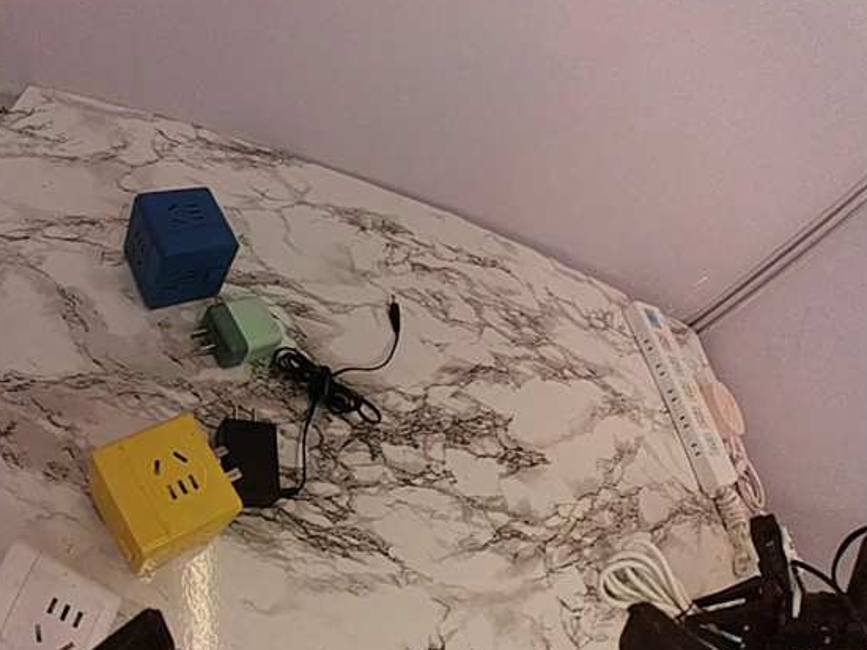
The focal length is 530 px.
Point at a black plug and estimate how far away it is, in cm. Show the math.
Pixel: (247, 443)
Endpoints: (243, 419), (257, 506)
Size in the image = sqrt((257 - 243)^2 + (506 - 419)^2) = 88 px
Real size ≈ 5.4 cm
Distance from the camera = focal length * real size / size in the image = 530 * 5.4 / 88 = 32.5 cm
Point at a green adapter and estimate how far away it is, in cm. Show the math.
Pixel: (236, 332)
Endpoints: (202, 342), (274, 319)
Size in the image = sqrt((274 - 202)^2 + (342 - 319)^2) = 76 px
Real size ≈ 5.4 cm
Distance from the camera = focal length * real size / size in the image = 530 * 5.4 / 76 = 37.7 cm
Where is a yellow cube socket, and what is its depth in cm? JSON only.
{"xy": [164, 494], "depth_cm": 23.5}
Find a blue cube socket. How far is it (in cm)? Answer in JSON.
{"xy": [181, 246], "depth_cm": 31.8}
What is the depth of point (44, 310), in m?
0.30
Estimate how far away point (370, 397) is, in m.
0.41
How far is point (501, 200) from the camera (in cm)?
63.4
